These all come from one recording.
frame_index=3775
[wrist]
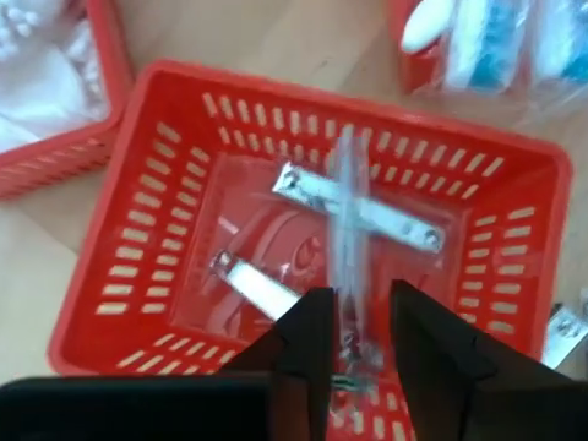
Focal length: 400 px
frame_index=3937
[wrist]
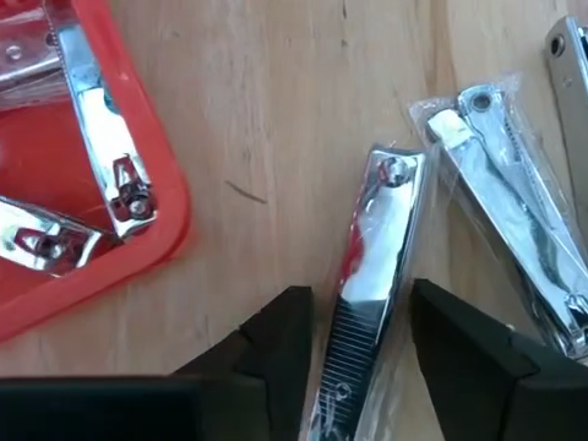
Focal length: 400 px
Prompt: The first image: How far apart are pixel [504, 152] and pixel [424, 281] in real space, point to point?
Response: 70 mm

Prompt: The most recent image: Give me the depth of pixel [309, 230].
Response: 105 mm

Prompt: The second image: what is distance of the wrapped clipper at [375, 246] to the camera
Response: 92 mm

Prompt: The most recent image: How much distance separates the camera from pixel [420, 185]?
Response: 93 mm

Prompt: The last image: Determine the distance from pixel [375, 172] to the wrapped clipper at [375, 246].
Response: 18 mm

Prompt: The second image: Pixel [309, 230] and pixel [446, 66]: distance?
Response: 60 mm

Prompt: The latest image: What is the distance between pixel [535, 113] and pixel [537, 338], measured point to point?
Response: 58 mm

